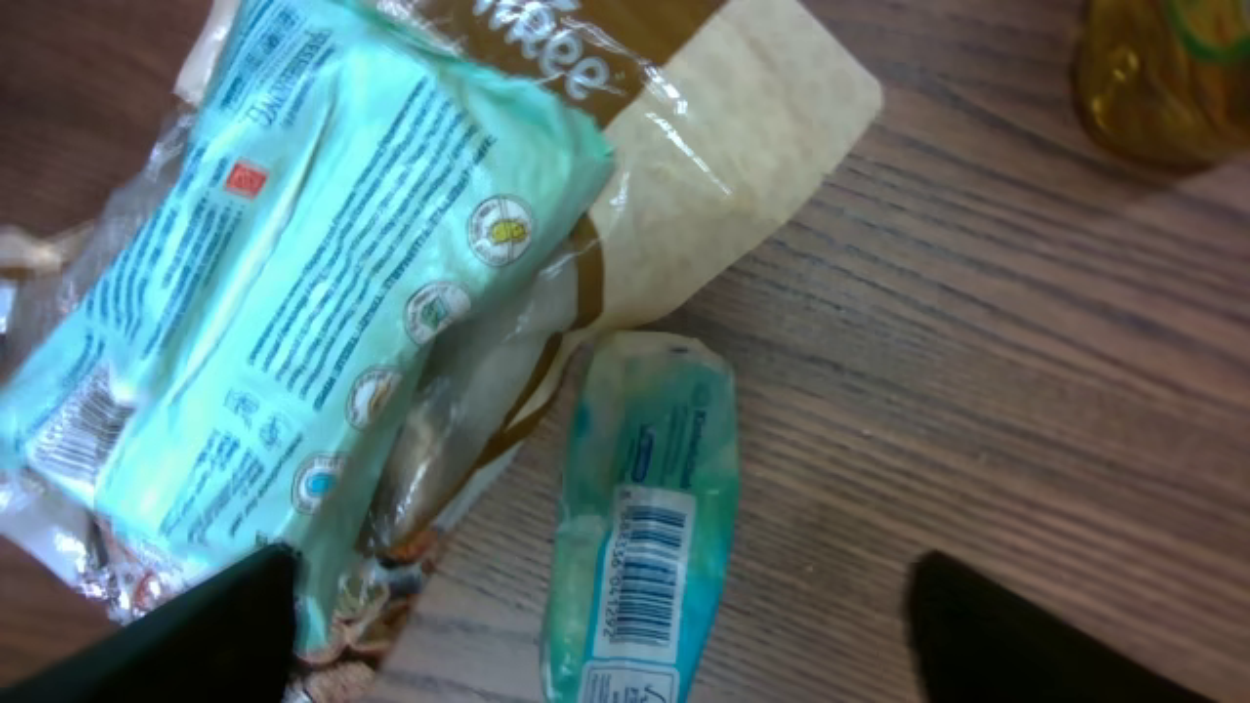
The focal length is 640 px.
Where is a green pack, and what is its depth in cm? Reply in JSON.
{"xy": [393, 178], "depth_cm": 11.4}
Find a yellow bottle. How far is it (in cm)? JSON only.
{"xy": [1165, 47], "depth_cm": 12.4}
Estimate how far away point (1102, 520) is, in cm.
15.2
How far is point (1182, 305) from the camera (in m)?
0.148
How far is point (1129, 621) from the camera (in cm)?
15.2
